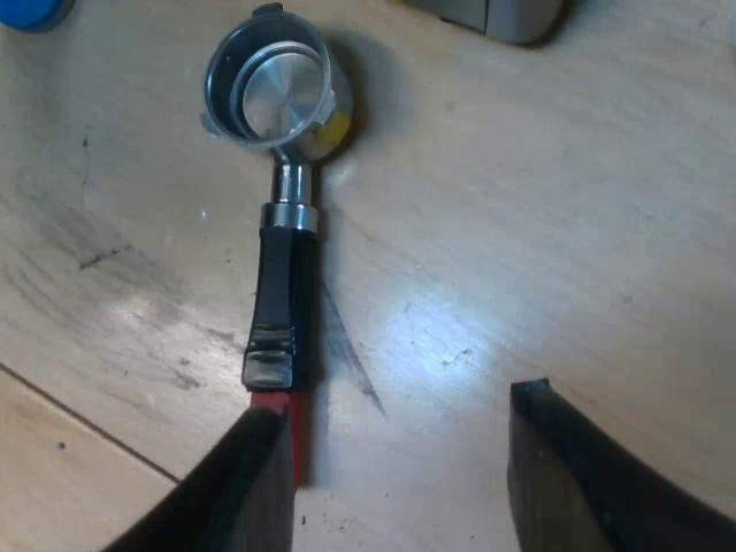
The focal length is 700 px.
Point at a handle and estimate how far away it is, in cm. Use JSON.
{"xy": [280, 342], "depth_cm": 30.3}
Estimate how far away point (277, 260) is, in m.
0.31
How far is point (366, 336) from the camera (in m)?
0.32
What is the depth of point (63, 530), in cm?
35.1
